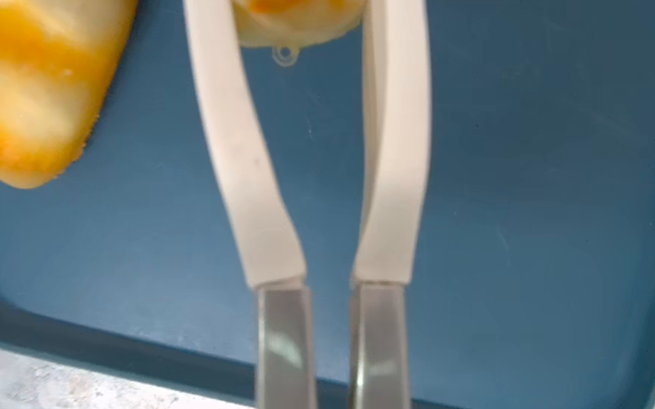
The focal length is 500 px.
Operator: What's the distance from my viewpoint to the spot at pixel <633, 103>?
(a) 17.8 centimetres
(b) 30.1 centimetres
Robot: (a) 17.8 centimetres
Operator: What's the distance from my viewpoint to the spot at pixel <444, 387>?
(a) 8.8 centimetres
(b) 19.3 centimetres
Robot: (b) 19.3 centimetres
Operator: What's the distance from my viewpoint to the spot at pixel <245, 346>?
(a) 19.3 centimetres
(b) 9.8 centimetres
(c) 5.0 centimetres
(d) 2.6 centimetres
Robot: (a) 19.3 centimetres
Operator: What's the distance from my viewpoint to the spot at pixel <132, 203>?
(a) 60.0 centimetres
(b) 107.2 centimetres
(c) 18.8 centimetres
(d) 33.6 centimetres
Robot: (c) 18.8 centimetres
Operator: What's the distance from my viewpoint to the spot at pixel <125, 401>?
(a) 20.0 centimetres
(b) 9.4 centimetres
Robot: (a) 20.0 centimetres
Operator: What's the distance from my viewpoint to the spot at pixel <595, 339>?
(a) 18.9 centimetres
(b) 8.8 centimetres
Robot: (a) 18.9 centimetres
